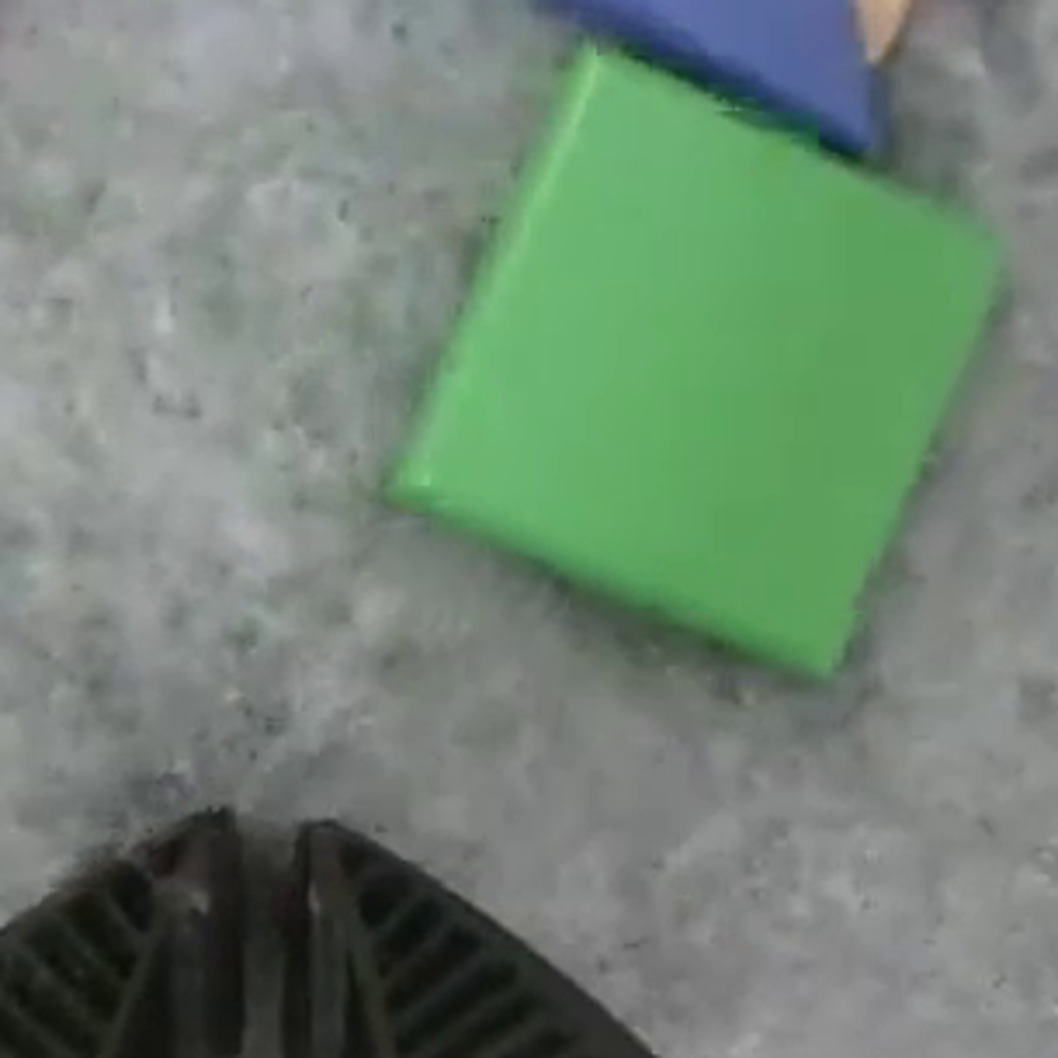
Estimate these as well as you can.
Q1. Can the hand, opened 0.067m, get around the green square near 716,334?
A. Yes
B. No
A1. A. Yes

